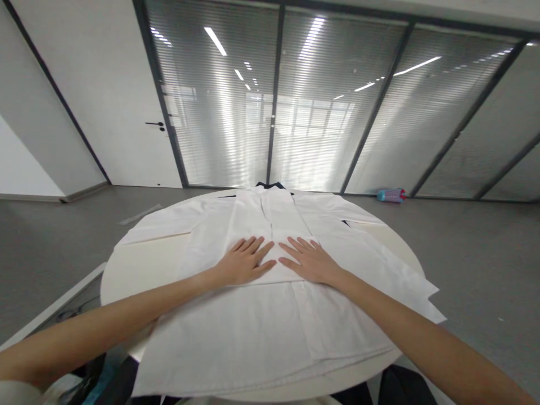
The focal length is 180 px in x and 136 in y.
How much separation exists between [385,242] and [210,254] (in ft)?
1.60

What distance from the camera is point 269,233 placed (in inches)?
19.82

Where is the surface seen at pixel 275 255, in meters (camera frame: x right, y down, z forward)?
(0.014, 0.163, 0.415)

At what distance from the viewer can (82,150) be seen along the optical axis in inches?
86.24

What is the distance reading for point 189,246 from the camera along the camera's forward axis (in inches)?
18.43

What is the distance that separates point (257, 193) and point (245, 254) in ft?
1.24

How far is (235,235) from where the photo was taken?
1.642ft

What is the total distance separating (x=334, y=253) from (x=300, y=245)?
9.0cm

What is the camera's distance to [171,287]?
1.026 ft

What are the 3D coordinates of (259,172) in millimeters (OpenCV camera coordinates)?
(-320, -1197, 5380)

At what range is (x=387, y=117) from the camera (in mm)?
2959

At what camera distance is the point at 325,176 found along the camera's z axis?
20.984 ft

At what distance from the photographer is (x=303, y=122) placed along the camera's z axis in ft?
22.25

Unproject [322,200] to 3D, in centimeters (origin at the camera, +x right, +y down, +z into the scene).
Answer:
(21.9, -0.9, 72.7)

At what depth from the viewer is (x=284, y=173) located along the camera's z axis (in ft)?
17.44
